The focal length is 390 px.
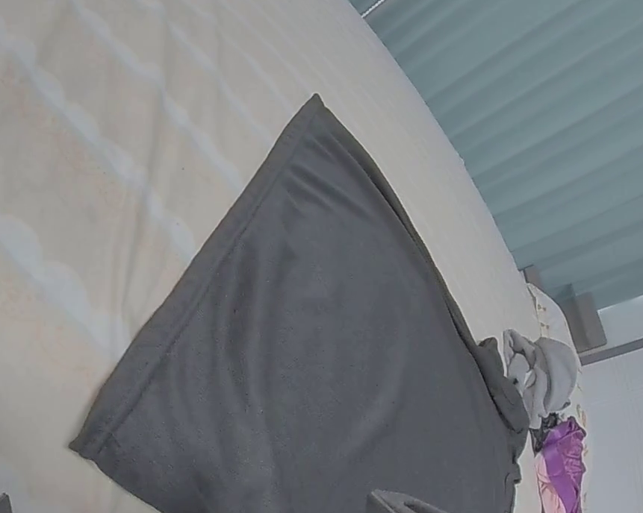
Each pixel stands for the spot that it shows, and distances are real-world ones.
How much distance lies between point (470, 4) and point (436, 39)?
0.187 metres

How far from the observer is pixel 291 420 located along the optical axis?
0.687 feet

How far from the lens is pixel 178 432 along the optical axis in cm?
14.9

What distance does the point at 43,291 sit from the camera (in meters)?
0.129

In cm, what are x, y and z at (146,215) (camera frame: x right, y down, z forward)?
(-8.9, -2.4, 18.9)

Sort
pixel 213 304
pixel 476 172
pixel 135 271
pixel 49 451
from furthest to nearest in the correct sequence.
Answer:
pixel 476 172, pixel 213 304, pixel 135 271, pixel 49 451

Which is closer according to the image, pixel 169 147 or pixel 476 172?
pixel 169 147

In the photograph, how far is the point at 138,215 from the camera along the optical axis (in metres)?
0.185

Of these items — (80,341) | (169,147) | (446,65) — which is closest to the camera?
(80,341)

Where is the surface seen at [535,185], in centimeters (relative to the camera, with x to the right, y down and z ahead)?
(93.8, -31.8, 168.4)

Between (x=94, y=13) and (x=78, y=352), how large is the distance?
0.241 metres

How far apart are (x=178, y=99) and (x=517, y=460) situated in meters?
0.755

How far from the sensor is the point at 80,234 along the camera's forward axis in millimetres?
153

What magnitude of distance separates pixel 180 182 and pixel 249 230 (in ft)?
0.177

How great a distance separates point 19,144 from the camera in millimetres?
142

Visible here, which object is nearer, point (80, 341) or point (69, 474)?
point (69, 474)

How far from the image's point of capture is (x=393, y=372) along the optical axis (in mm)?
329

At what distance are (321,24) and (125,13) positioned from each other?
0.516m

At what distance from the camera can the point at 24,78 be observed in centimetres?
15.7

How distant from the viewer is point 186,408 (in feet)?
0.519

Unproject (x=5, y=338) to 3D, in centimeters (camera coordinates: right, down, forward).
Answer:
(-11.6, 2.9, 11.0)

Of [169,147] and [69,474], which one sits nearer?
[69,474]

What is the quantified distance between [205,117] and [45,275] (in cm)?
17.7
